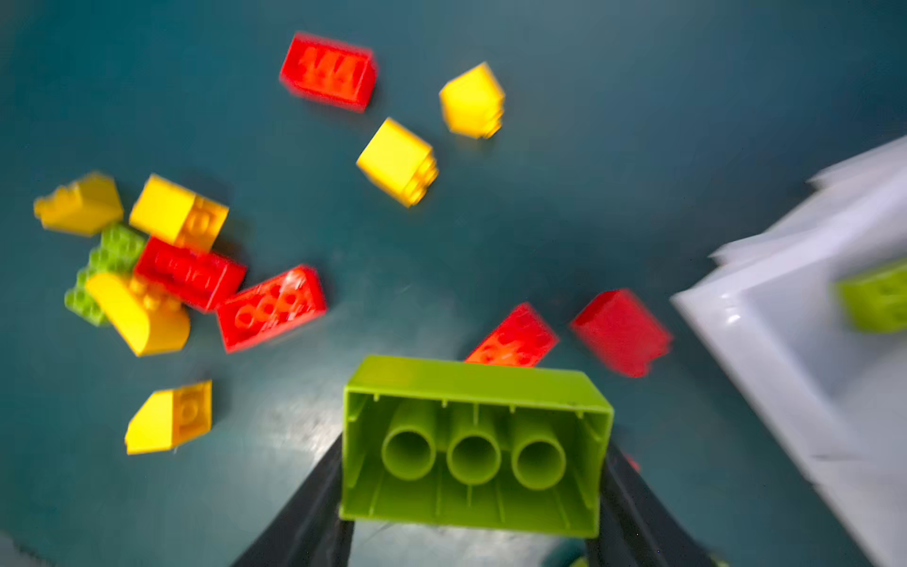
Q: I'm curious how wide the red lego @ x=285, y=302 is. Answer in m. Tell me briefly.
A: Measured across, the red lego @ x=285, y=302 comes to 0.035 meters.
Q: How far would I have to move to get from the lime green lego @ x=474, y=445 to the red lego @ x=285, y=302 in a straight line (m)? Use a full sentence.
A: distance from the lime green lego @ x=474, y=445 to the red lego @ x=285, y=302 is roughly 0.181 meters
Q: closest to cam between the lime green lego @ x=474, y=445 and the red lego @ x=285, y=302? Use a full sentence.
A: Checking the lime green lego @ x=474, y=445 against the red lego @ x=285, y=302, the one with less depth is the lime green lego.
